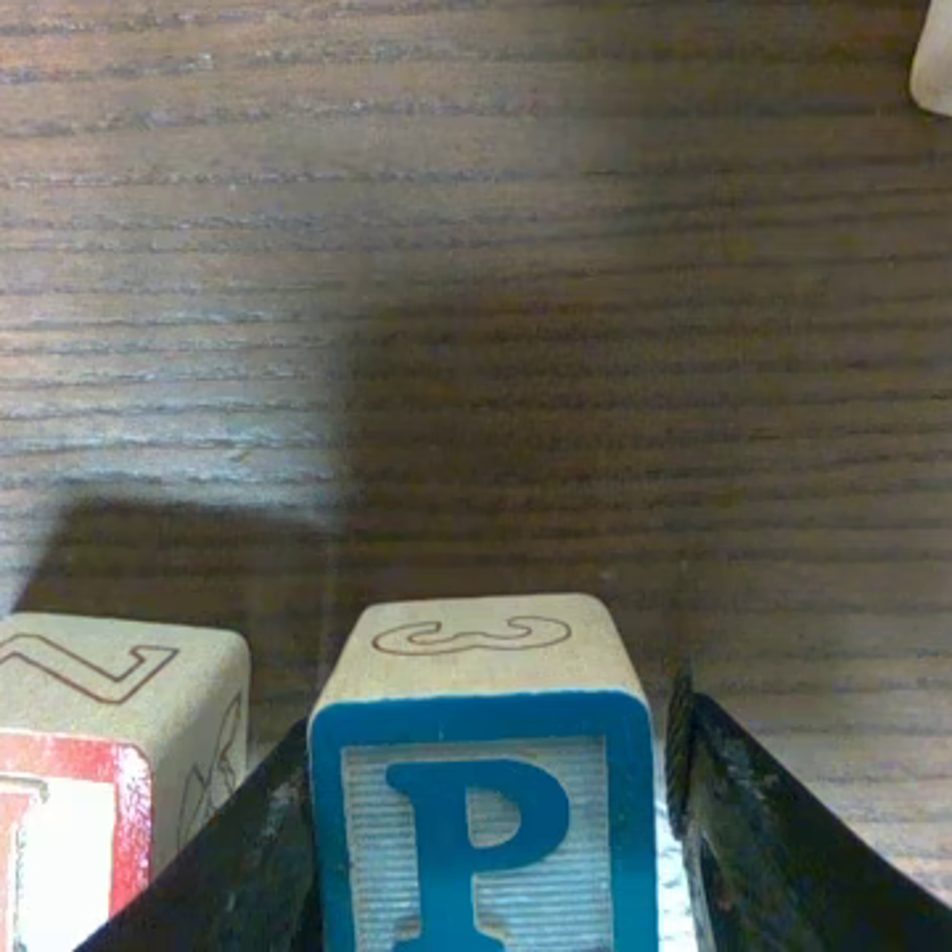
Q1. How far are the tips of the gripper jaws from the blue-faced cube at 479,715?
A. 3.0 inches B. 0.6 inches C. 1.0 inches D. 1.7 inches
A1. C

